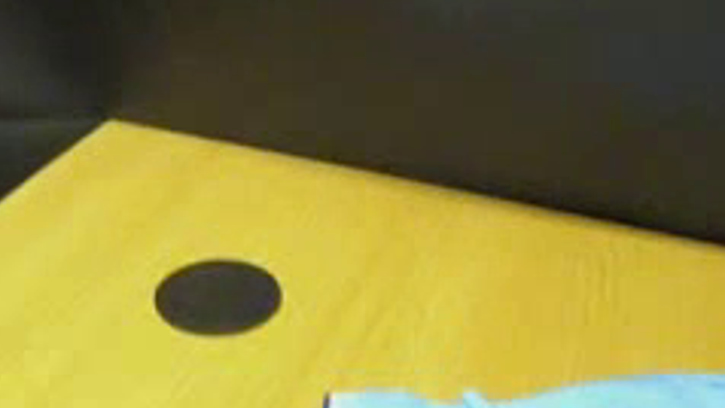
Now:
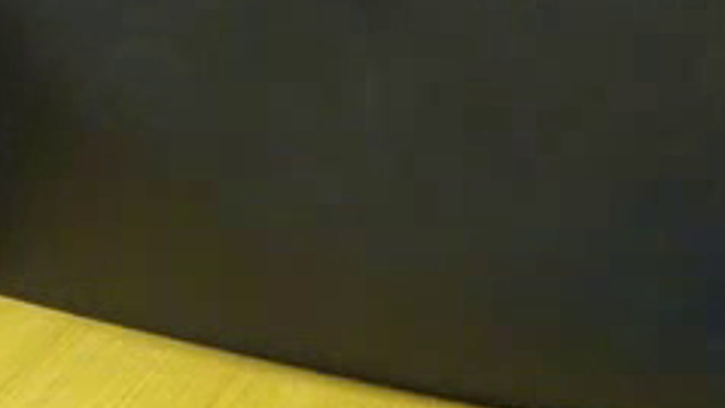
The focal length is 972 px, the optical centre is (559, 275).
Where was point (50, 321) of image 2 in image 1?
[193, 147]
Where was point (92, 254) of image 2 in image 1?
[245, 71]
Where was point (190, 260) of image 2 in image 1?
[372, 76]
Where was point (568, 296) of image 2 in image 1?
out of view
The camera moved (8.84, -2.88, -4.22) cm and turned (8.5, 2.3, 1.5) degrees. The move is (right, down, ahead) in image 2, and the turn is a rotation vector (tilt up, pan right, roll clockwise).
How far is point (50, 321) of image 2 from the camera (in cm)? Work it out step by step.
In image 1: (193, 147)
Lens distortion: too large to triangulate
Depth ≈ 51.4 cm
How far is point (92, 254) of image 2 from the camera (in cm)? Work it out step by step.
In image 1: (245, 71)
Lens distortion: too large to triangulate
Depth ≈ 49.6 cm
